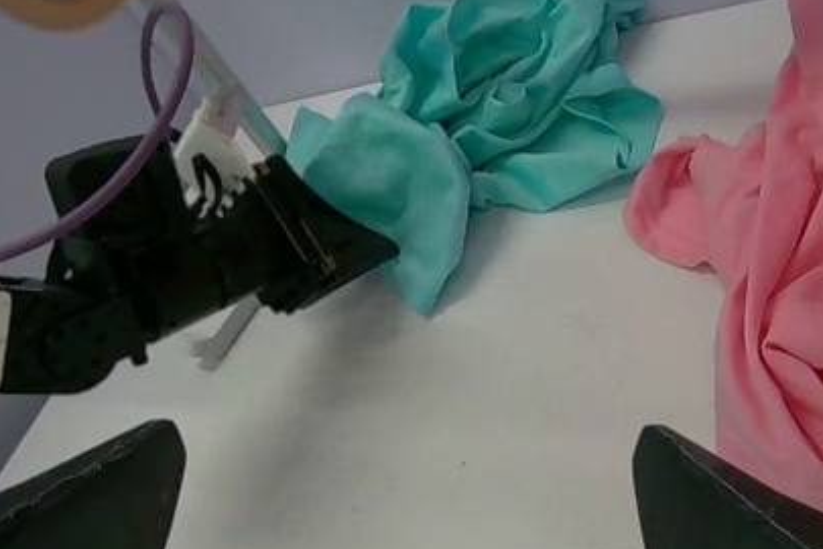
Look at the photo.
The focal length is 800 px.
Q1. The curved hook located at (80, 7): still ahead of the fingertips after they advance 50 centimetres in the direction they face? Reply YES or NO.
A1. NO

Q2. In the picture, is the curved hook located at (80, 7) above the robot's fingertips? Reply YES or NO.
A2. YES

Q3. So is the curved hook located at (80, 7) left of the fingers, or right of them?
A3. left

